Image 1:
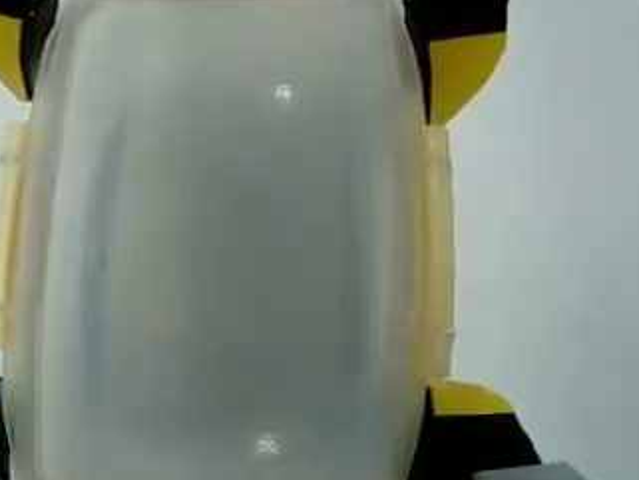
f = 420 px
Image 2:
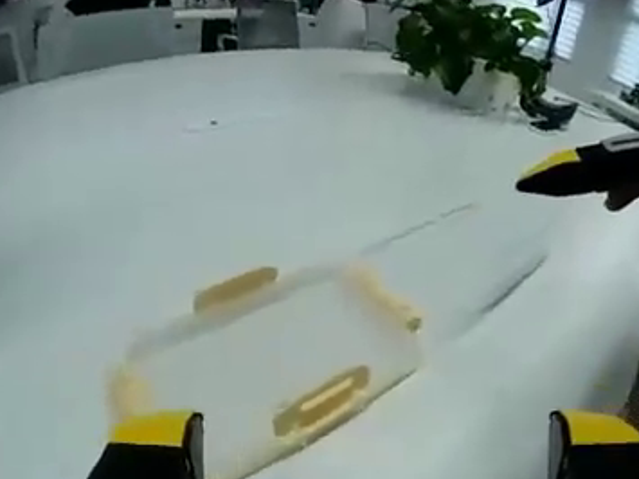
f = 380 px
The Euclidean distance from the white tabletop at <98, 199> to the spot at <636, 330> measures 55.7 cm.
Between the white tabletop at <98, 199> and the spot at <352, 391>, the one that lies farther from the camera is the white tabletop at <98, 199>.
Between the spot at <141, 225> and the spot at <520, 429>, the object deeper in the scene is the spot at <141, 225>.
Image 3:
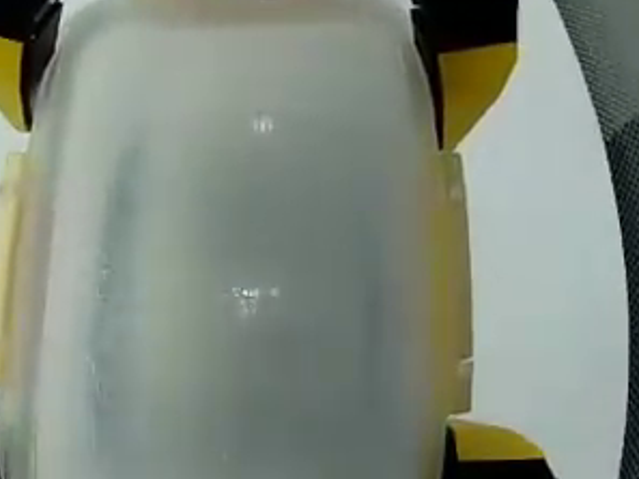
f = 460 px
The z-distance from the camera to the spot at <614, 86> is 22.8 cm.
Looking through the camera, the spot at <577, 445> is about 16.6 cm away.
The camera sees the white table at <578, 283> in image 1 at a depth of 18.1 cm.
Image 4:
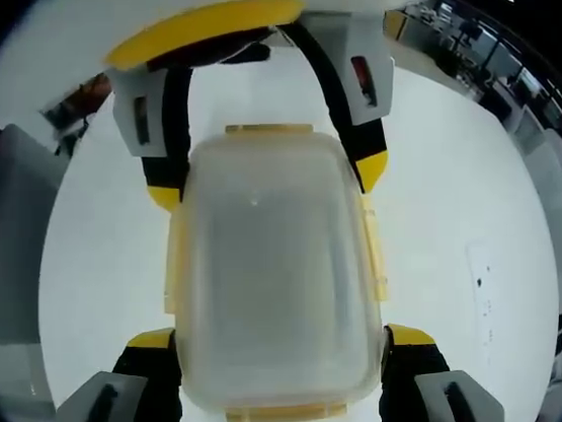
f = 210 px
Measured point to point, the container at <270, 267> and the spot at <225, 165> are 8.0 cm apart.
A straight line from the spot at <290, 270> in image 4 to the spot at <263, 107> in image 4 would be 22.3 cm long.
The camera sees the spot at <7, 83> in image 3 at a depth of 9.1 cm.
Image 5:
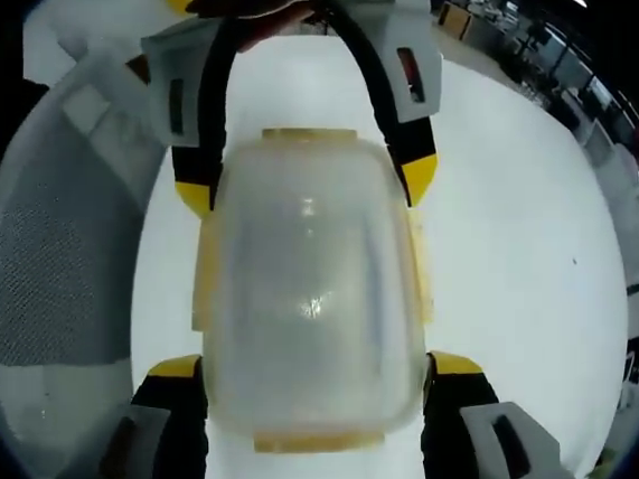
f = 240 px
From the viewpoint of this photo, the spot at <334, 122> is 24.9 cm away.
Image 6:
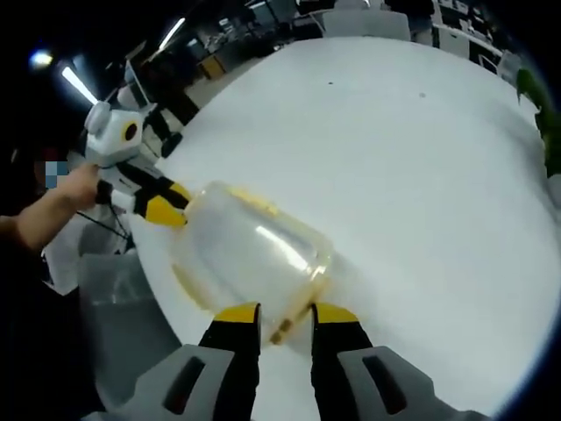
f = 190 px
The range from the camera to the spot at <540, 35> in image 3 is 21.3 cm.
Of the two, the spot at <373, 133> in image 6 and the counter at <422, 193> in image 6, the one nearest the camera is the counter at <422, 193> in image 6.
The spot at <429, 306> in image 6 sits 13.0 cm from the camera.
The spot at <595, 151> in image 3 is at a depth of 19.8 cm.
